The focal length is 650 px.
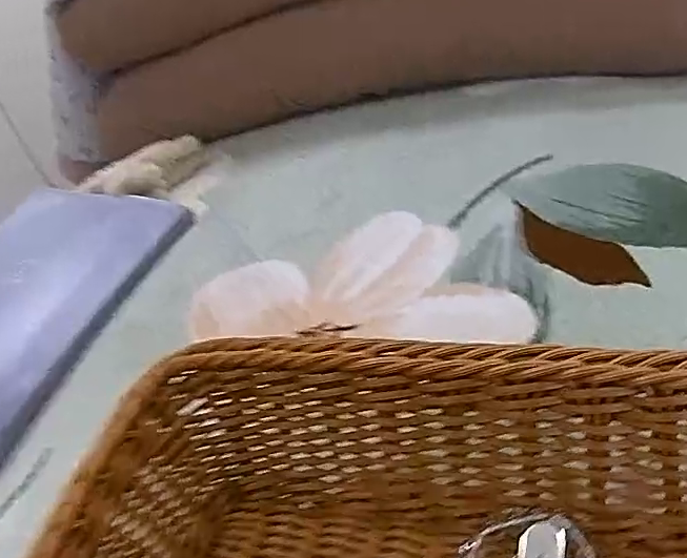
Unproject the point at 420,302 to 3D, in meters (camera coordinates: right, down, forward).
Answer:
(0.038, 0.011, 0.318)

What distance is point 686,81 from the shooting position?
17.33 inches

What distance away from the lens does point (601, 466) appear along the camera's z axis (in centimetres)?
17.4

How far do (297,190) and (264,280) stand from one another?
107mm

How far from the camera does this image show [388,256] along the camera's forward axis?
0.361 m

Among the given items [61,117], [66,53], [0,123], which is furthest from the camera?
[0,123]

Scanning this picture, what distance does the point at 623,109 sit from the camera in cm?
42.5

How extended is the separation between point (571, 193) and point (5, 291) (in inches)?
15.53

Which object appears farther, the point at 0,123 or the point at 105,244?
the point at 0,123

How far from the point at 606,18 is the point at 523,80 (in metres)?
0.091

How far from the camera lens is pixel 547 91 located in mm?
481

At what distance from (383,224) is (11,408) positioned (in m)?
0.257

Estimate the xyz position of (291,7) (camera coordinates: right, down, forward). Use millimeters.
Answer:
(-51, -245, 543)

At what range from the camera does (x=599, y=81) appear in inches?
18.73

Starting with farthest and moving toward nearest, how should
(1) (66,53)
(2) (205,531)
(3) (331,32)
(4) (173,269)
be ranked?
(1) (66,53) > (3) (331,32) > (4) (173,269) > (2) (205,531)

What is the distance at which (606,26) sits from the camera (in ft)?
1.485

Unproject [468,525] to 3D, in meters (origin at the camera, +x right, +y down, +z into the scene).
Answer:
(0.041, 0.080, 0.197)

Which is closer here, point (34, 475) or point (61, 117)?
point (34, 475)

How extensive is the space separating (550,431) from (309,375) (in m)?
0.081

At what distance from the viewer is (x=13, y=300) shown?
0.432m

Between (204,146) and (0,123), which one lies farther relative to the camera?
(0,123)

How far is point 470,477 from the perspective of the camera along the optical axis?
19.7 cm
